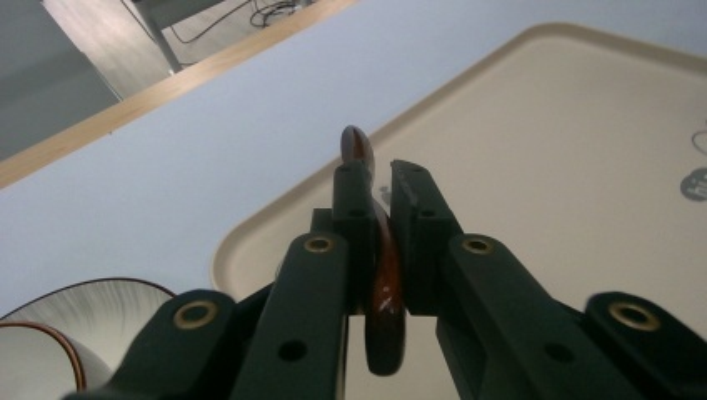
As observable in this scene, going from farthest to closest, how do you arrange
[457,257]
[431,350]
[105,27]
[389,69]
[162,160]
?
1. [105,27]
2. [389,69]
3. [162,160]
4. [431,350]
5. [457,257]

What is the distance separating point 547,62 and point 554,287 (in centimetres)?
21.9

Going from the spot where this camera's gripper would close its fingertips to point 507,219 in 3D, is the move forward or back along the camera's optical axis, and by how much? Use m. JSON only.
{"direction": "forward", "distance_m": 0.115}

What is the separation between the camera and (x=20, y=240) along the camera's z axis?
0.289 meters

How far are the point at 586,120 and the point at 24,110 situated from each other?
6.016 ft

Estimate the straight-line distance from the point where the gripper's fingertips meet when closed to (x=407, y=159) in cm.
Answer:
16.7

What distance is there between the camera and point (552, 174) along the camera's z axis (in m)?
0.243

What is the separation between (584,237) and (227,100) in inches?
13.00

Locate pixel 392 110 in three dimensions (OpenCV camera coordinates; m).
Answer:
(0.034, -0.078, 0.314)

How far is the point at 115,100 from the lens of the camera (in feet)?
5.133

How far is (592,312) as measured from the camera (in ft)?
0.200

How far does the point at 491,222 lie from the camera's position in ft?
0.745

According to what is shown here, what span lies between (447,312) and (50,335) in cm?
15.7

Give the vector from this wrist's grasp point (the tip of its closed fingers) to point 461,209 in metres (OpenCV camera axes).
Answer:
(0.061, 0.004, 0.126)

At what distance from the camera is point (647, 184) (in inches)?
8.88

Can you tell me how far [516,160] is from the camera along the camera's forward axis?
0.255 m

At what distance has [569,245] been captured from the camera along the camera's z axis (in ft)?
0.684

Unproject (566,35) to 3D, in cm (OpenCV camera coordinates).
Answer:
(19.8, -15.3, 33.4)

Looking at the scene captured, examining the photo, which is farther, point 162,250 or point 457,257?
point 162,250

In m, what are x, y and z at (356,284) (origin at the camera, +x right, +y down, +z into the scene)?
(0.001, 0.020, 0.086)

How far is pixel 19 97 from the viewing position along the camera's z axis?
134.6 cm

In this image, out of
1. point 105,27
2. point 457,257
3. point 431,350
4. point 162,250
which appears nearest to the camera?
point 457,257

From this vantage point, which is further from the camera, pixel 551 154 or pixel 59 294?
pixel 551 154

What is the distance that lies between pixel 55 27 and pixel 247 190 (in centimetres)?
157.0

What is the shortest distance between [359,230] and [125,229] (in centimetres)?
26.4

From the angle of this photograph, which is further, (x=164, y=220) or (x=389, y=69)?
(x=389, y=69)

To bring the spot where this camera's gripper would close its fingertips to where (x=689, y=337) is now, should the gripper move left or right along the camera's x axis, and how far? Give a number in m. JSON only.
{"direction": "right", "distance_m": 0.042}
